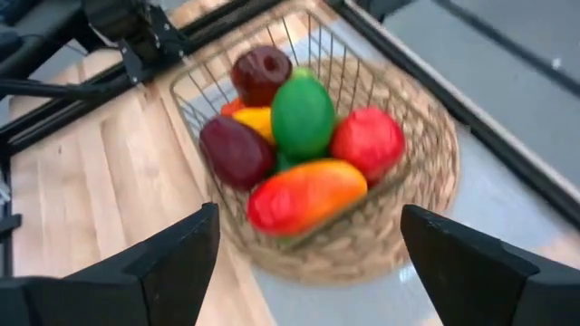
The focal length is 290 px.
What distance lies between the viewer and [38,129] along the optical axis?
597 millimetres

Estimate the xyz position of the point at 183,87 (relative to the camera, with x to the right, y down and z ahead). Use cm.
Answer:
(-20.8, -15.7, 58.4)

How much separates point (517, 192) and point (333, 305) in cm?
27.5

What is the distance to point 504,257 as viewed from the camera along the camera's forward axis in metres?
0.07

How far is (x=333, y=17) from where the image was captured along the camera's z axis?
0.57 m

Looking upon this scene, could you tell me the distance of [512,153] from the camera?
0.38 meters

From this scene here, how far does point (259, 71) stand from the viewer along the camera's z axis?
36.4 cm

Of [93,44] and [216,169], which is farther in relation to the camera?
[93,44]

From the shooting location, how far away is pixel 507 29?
1.47 m

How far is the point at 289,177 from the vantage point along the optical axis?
281mm

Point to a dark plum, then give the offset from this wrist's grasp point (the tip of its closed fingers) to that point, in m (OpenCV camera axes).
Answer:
[236, 148], offset (-0.061, -0.036, 0.186)

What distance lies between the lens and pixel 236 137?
0.975ft

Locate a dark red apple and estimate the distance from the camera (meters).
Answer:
(261, 73), 0.364 meters

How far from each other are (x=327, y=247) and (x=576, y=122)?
1.44 meters

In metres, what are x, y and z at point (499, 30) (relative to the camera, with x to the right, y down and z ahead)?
(1.084, -0.693, 1.482)

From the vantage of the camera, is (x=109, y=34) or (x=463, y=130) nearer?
(x=463, y=130)

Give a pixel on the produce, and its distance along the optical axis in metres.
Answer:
[309,217], 0.271 metres

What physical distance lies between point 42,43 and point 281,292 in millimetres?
762

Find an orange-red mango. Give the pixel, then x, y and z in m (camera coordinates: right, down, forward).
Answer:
(306, 196), at (0.018, 0.028, 0.271)

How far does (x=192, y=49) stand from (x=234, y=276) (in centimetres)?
46.9

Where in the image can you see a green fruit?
(302, 114)

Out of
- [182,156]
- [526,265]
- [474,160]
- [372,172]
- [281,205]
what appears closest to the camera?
[526,265]
